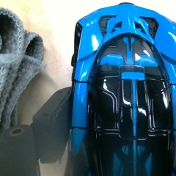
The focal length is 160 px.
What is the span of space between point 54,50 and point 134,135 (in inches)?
3.53

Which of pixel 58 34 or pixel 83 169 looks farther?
pixel 58 34

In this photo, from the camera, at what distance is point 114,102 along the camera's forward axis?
0.232ft

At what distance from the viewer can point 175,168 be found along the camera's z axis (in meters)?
0.062

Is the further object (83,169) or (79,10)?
(79,10)

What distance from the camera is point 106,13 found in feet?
0.294

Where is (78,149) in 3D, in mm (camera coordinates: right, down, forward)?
(-4, 27, 72)

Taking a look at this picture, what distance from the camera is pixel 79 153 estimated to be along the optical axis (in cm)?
7.1

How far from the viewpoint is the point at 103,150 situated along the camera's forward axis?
0.228 ft

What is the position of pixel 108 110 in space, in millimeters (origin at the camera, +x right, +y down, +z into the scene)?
(9, 10, 71)

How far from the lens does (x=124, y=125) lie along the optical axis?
67mm

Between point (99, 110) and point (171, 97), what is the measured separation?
35 millimetres

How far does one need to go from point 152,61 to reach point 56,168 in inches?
3.23

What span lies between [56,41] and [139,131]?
9.5 centimetres

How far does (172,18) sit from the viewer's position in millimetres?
120

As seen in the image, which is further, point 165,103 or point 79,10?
point 79,10

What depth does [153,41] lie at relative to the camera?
79mm

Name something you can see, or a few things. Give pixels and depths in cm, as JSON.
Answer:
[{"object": "blue toy car", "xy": [128, 73], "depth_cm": 7.2}]
